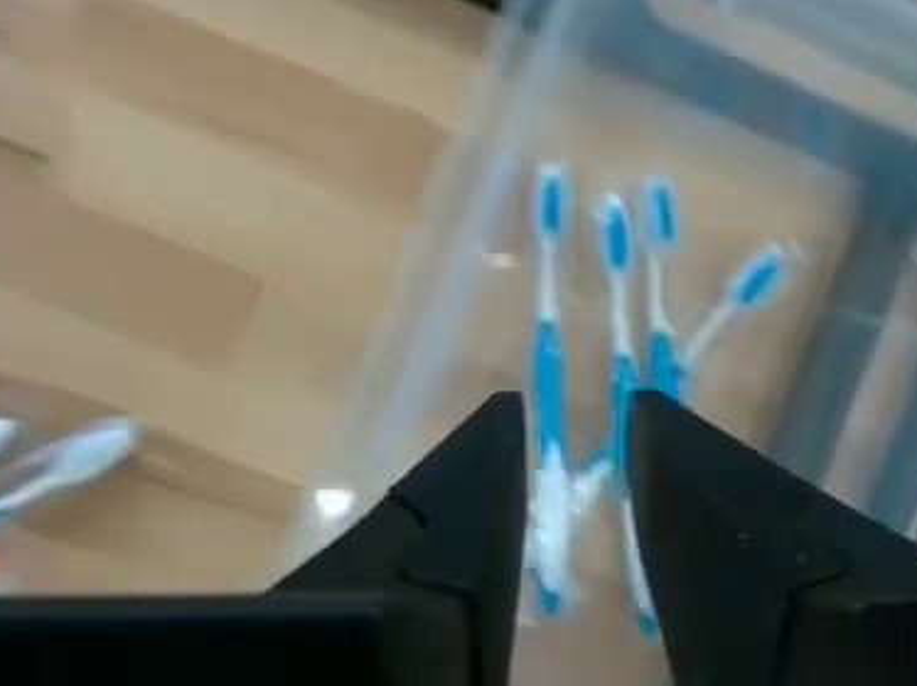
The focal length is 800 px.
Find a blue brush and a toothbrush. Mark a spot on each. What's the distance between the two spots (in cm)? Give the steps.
Blue brush: at (551, 202), depth ≈ 33.6 cm
Toothbrush: at (92, 448), depth ≈ 31.2 cm
Difference in the image plane ≈ 20.6 cm
Depth difference = 33.6 - 31.2 = 2.4 cm
Distance = √(difference in the image plane² + depth difference²) = √(20.6² + 2.4²) = 20.7 cm
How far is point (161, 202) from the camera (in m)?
0.327
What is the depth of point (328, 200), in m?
0.333
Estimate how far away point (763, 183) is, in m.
0.346
